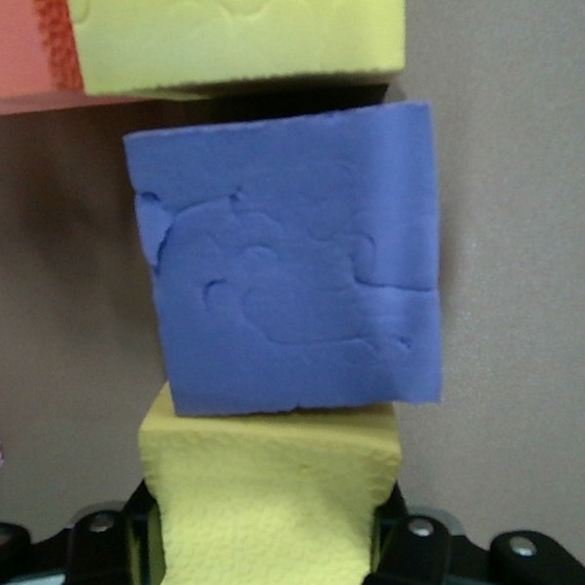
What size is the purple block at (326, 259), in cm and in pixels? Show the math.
Physical span: about 5.7 cm
Opposite edges: (153, 275), (437, 250)
Apparent span = sqrt((437 - 153)^2 + (275 - 250)^2) = 285 px
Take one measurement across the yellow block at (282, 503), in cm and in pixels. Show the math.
Physical span: about 5.0 cm
Opposite edges: (158, 503), (379, 503)
Apparent span = 379 - 158 = 221 px
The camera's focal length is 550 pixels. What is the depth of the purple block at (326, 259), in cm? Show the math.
Depth = focal length * physical span / apparent span = 550 * 5.7 / 285 = 11.0 cm
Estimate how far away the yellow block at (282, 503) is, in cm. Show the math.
Depth = focal length * physical span / apparent span = 550 * 5.0 / 221 = 12.4 cm
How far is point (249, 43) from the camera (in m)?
0.10
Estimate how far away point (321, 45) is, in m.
0.10
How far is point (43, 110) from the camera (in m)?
0.16
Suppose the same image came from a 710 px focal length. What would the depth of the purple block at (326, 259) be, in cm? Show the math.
Depth = focal length * physical span / apparent span = 710 * 5.7 / 285 = 14.2 cm
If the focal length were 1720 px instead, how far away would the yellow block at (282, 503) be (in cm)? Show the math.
Depth = focal length * physical span / apparent span = 1720 * 5.0 / 221 = 38.9 cm
